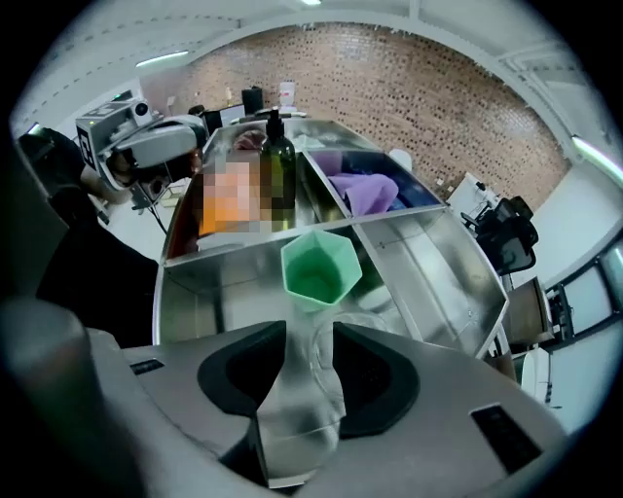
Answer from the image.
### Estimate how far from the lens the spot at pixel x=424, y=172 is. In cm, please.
259.0 centimetres

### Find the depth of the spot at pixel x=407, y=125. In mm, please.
2119 millimetres

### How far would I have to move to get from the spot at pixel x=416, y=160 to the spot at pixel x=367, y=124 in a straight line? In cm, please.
134.2 centimetres

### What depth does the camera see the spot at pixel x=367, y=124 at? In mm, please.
2511 millimetres

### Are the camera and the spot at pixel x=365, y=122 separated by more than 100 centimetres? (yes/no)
Yes

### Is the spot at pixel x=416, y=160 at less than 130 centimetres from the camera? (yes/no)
No

